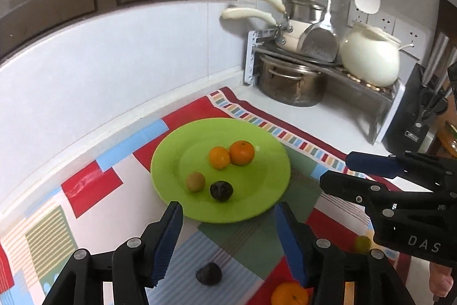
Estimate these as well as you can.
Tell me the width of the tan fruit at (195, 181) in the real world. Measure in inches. 1.1 inches
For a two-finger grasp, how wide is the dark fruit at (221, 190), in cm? 2.9 centimeters
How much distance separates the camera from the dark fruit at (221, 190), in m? 0.253 meters
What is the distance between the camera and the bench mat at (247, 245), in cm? 22.7 centimeters
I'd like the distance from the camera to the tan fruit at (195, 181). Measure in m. 0.268 meters
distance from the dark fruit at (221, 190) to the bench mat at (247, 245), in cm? 7.9 centimeters
